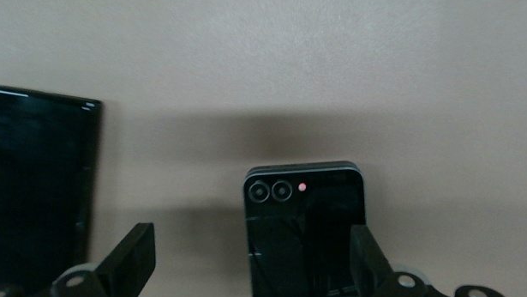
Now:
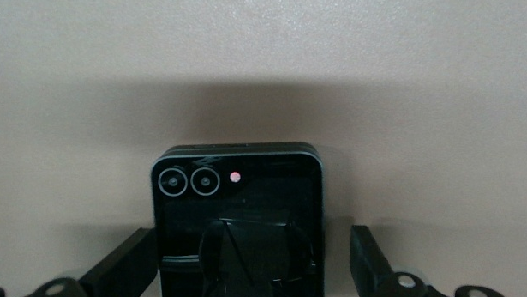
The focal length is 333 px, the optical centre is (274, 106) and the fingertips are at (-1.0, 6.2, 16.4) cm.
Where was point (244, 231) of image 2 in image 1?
[310, 227]
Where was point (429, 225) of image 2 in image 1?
[444, 219]
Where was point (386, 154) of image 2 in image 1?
[408, 167]
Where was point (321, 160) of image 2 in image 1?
[362, 173]
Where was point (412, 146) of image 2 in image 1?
[427, 160]
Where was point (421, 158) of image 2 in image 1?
[434, 169]
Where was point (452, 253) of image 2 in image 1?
[463, 240]
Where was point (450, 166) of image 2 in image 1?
[456, 174]
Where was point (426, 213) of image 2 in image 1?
[440, 209]
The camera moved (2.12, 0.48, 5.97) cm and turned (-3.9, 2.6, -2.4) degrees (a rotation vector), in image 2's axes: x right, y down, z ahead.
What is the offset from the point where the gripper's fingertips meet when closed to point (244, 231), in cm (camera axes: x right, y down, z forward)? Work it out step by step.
In image 1: (310, 227)
Lens distortion: small
Corrected for the turn = (310, 227) rotated by (3.9, -2.6, 2.4) degrees = (290, 203)
Parallax in x = 290 - 244 = 46 px
Pixels from centre = 290 - 274 = 16 px
Depth = (focal length * move right - pixels from centre * move ahead) / parallax = (333 * 2.12 - 16 * 5.97) / 46 = (705.96 - 95.52) / 46 = 610.44 / 46 = 13.3 cm
Right of the camera = (x - centre x) * depth / focal length = (244 - 274) * 13.3 / 333 = -1.2 cm
Down from the camera = (y - centre y) * depth / focal length = (231 - 106) * 13.3 / 333 = 5.0 cm
From the fingertips = (right, down, depth) - fingertips = (-1.2, 5.0, 13.3) - (-1.0, 6.2, 16.4) = (-0.2, -1.2, -3.1) cm
Between the fingers? maybe
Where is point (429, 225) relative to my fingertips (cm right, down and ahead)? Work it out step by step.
In image 1: (444, 219)
Lens distortion: small
Corrected for the turn = (444, 219) rotated by (3.9, -2.6, 2.4) degrees = (418, 199)
Parallax in y = 199 - 225 = -26 px
Pixels from centre = 199 - 106 = 93 px
Depth = (focal length * move down - pixels from centre * move ahead) / parallax = (333 * 0.48 - 93 * 5.97) / (-26) = (159.84 - 555.21) / (-26) = -395.37 / (-26) = 15.2 cm
Right of the camera = (x - centre x) * depth / focal length = (429 - 274) * 15.2 / 333 = 7.1 cm
Down from the camera = (y - centre y) * depth / focal length = (225 - 106) * 15.2 / 333 = 5.4 cm
From the fingertips = (right, down, depth) - fingertips = (7.1, 5.4, 15.2) - (-1.0, 6.2, 16.4) = (8.1, -0.8, -1.2) cm
Between the fingers? no
